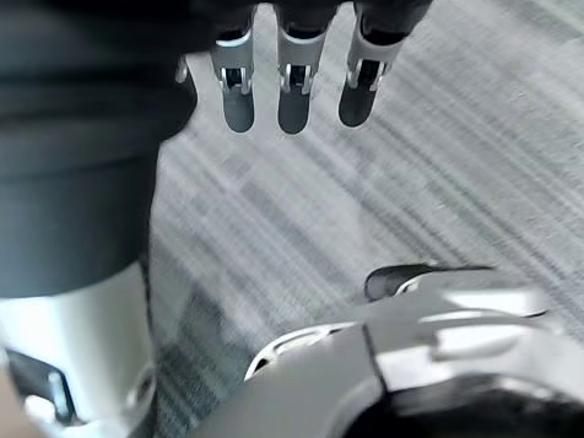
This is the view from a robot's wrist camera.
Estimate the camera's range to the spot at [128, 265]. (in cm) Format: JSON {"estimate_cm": 7.7}
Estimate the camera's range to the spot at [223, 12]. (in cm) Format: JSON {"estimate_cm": 6.6}
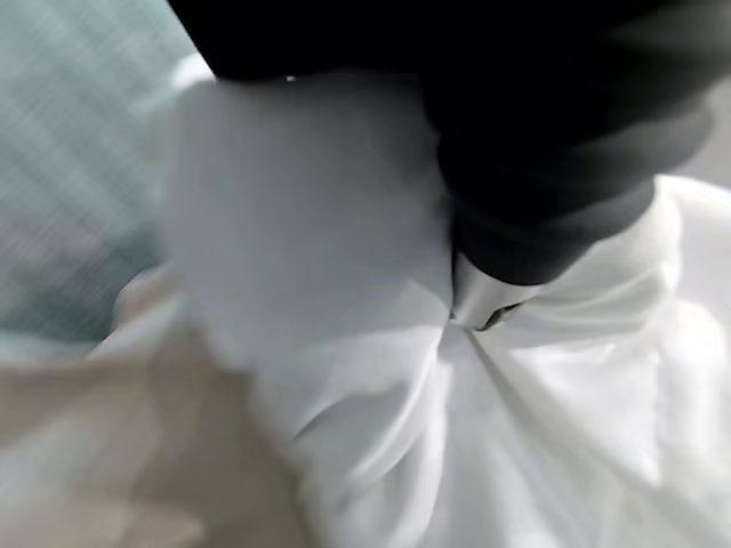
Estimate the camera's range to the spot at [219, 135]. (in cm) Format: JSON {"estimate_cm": 10.2}
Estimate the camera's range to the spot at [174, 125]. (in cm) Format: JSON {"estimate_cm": 10.2}
